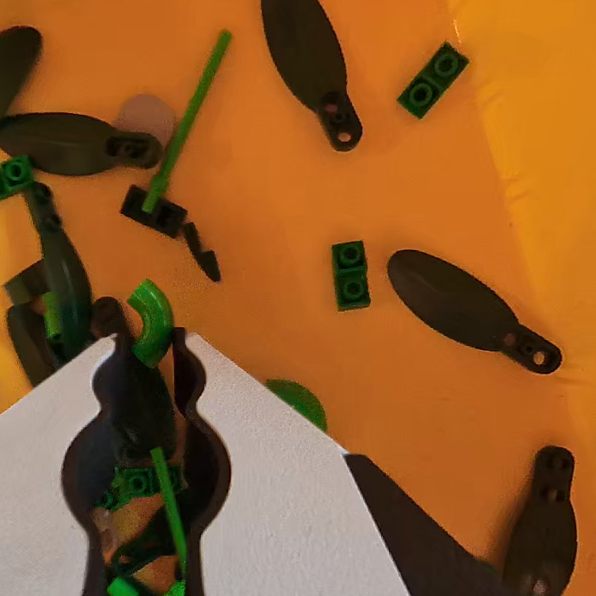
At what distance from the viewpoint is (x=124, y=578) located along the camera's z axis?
0.157 metres

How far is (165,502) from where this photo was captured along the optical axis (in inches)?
6.13

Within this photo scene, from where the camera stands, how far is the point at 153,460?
15.3 cm

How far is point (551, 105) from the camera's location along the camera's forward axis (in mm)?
150

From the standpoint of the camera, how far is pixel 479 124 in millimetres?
173

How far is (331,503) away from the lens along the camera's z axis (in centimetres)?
8.7
